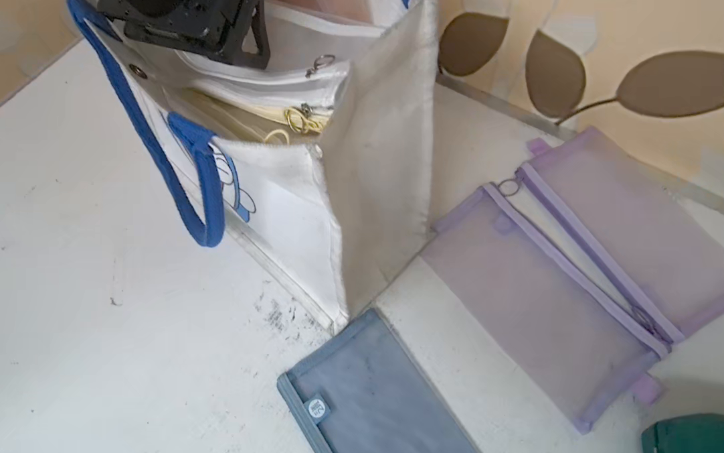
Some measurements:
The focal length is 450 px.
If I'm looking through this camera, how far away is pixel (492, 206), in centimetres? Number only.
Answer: 52.4
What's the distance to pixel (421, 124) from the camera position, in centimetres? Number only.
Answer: 36.8
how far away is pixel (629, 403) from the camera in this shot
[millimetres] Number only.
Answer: 422
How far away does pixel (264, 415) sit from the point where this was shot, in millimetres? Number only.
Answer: 398
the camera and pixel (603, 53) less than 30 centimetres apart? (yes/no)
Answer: no
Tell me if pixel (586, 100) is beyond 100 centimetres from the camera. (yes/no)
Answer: no
